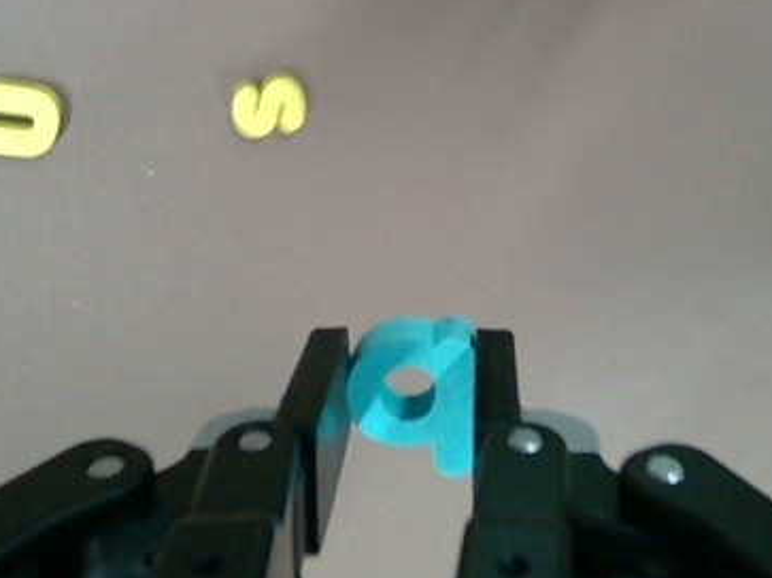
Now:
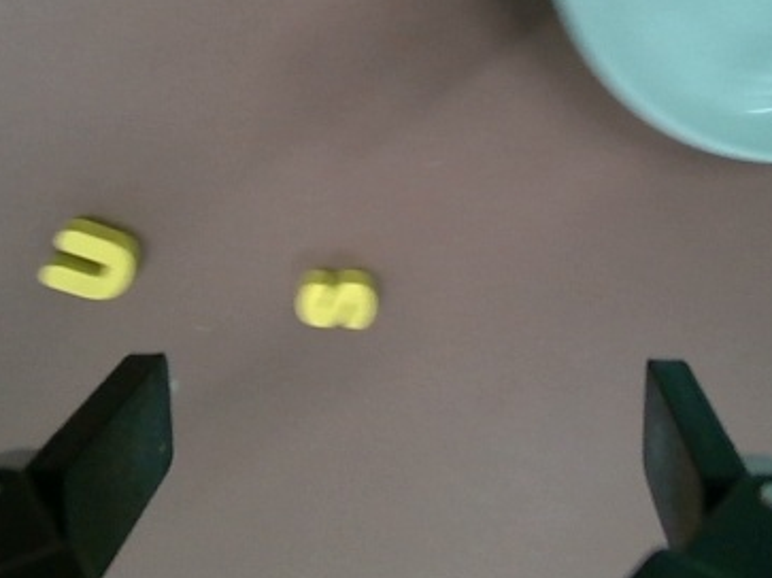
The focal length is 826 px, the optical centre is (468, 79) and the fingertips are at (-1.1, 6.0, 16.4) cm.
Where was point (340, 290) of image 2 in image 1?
[269, 97]
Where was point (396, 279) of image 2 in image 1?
[322, 75]
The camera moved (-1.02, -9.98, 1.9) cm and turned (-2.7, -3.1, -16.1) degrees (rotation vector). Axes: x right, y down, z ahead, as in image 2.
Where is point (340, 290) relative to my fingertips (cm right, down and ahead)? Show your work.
Match in image 1: (269, 97)
Lens distortion: small
Without the rotation = (269, 97) rotated by (2.7, 3.1, 16.1) degrees = (323, 9)
Shift in y = 9 - 290 = -281 px
Pixels from centre = 9 - 79 = -70 px
Depth = (focal length * move down - pixels from centre * move ahead) / shift = (826 * (-9.98) - (-70) * 1.9) / (-281) = (-8243.48 - (-133)) / (-281) = -8110.48 / (-281) = 28.9 cm
Right of the camera = (x - centre x) * depth / focal length = (340 - 468) * 28.9 / 826 = -4.5 cm
Down from the camera = (y - centre y) * depth / focal length = (290 - 79) * 28.9 / 826 = 7.4 cm
From the fingertips = (right, down, depth) - fingertips = (-4.5, 7.4, 28.9) - (-1.1, 6.0, 16.4) = (-3.4, 1.4, 12.5) cm
Between the fingers? no
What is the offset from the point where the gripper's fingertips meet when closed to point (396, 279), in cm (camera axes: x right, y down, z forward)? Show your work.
Match in image 1: (322, 75)
Lens distortion: small
Without the rotation = (322, 75) rotated by (2.7, 3.1, 16.1) degrees = (379, 3)
Shift in y = 3 - 279 = -276 px
Pixels from centre = 3 - 79 = -76 px
Depth = (focal length * move down - pixels from centre * move ahead) / shift = (826 * (-9.98) - (-76) * 1.9) / (-276) = (-8243.48 - (-144.4)) / (-276) = -8099.08 / (-276) = 29.3 cm
Right of the camera = (x - centre x) * depth / focal length = (396 - 468) * 29.3 / 826 = -2.6 cm
Down from the camera = (y - centre y) * depth / focal length = (279 - 79) * 29.3 / 826 = 7.1 cm
From the fingertips = (right, down, depth) - fingertips = (-2.6, 7.1, 29.3) - (-1.1, 6.0, 16.4) = (-1.5, 1.1, 12.9) cm
Between the fingers? no
